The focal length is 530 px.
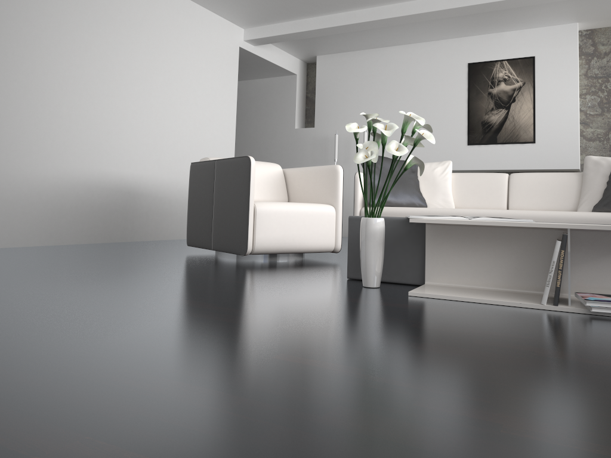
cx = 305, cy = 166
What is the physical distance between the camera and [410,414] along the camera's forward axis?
883 mm

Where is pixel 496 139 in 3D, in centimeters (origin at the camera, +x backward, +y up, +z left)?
(-612, 31, -222)

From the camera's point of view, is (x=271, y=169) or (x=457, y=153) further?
(x=457, y=153)

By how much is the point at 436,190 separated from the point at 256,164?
1.56 meters

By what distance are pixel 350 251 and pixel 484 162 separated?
4.04 meters

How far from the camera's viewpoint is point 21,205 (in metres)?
3.87

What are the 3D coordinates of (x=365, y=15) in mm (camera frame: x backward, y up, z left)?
(-5607, 1604, -640)

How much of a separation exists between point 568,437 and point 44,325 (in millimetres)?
1277

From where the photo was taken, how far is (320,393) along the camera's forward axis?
3.18 ft

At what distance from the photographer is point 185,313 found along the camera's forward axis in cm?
166

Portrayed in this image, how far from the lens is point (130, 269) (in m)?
2.74

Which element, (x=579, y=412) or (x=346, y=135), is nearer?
(x=579, y=412)

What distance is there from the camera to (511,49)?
6130 millimetres

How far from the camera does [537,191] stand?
4.19 meters

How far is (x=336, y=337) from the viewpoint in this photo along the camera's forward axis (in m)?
1.40

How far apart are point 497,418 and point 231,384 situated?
0.48 metres

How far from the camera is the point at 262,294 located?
207cm

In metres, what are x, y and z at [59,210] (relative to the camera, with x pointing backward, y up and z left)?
(-4.15, -0.35, 1.94)

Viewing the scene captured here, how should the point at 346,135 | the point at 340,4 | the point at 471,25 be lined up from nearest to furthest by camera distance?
the point at 340,4
the point at 471,25
the point at 346,135

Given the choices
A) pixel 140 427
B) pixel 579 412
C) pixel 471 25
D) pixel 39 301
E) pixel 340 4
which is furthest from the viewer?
pixel 471 25

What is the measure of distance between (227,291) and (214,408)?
125cm

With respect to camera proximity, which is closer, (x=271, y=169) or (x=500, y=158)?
(x=271, y=169)

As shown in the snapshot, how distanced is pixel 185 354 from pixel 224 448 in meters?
0.49
